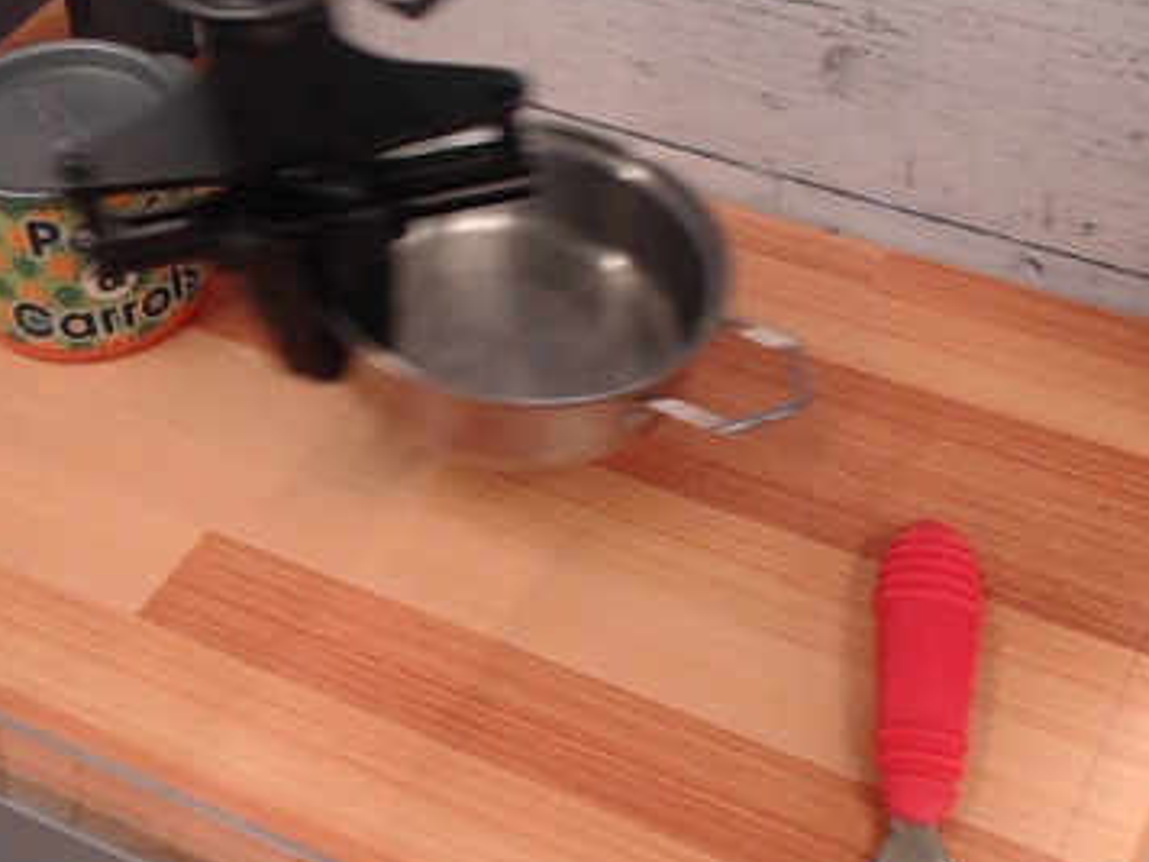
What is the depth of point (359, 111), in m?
0.417
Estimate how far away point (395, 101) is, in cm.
41.7
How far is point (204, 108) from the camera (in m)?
0.423
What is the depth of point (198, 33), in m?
0.383
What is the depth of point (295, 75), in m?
0.393
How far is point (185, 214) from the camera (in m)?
0.428
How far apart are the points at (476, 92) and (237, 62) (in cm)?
5.5
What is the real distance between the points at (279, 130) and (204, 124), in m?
0.025
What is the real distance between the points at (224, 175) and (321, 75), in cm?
3.2
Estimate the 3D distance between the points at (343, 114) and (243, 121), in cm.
2.0
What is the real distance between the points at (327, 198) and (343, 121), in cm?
2.7
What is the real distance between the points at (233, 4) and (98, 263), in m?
0.082
